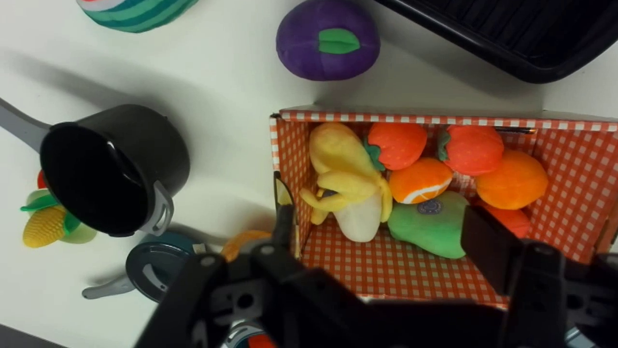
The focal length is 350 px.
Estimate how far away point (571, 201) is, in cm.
29.7
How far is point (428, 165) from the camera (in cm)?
32.2
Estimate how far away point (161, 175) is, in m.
0.329
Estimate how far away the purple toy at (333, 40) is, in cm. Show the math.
Physical size ≈ 8.2 cm
Edge pixels: (276, 40), (379, 40)
Apparent size = 379 − 276 = 103 px
Depth = focal length × physical size ÷ apparent size = 350 × 8.2 ÷ 103 = 27.9 cm
